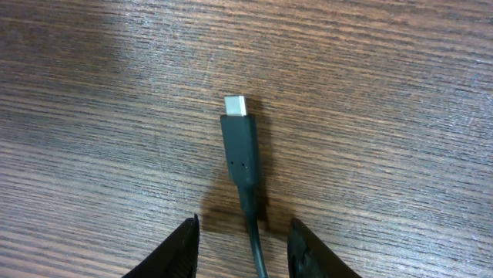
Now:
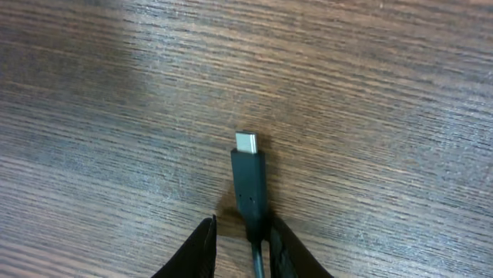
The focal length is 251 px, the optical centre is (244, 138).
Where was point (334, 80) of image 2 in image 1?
[307, 29]
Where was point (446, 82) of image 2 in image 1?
[420, 22]
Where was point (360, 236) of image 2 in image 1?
[347, 195]
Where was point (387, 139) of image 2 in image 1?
[365, 88]
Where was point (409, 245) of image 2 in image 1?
[397, 201]
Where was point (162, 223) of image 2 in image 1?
[146, 197]
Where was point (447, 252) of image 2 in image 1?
[436, 205]
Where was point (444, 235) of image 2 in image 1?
[432, 187]
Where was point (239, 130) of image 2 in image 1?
[215, 91]
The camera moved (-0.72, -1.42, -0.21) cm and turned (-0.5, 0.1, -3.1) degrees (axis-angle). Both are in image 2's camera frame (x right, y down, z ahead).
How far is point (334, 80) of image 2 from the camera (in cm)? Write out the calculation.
Same point in image 1: (307, 29)
Lens distortion: small
With the camera's turn undone = (307, 29) rotated by (0.5, -0.1, 3.1) degrees = (313, 30)
Parallax in y = 30 - 80 = -50 px
Pixels from centre = 30 - 138 = -108 px
Depth = (focal length × move down - pixels from centre × move ahead) / parallax = (251 × (-1.42) - (-108) × (-0.21)) / (-50) = (-356.42 - 22.68) / (-50) = -379.1 / (-50) = 7.6 cm
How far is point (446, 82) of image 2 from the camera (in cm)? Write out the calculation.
Same point in image 1: (420, 22)
Lens distortion: small
With the camera's turn undone = (420, 22) rotated by (0.5, -0.1, 3.1) degrees = (426, 29)
Parallax in y = 29 - 82 = -53 px
Pixels from centre = 29 - 138 = -109 px
Depth = (focal length × move down - pixels from centre × move ahead) / parallax = (251 × (-1.42) - (-109) × (-0.21)) / (-53) = (-356.42 - 22.89) / (-53) = -379.31 / (-53) = 7.2 cm
